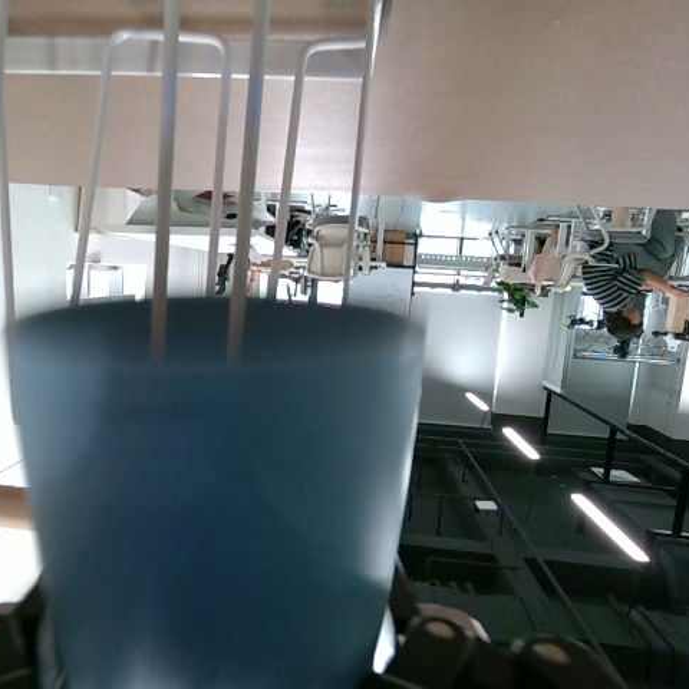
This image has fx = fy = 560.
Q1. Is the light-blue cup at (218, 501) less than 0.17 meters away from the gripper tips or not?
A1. yes

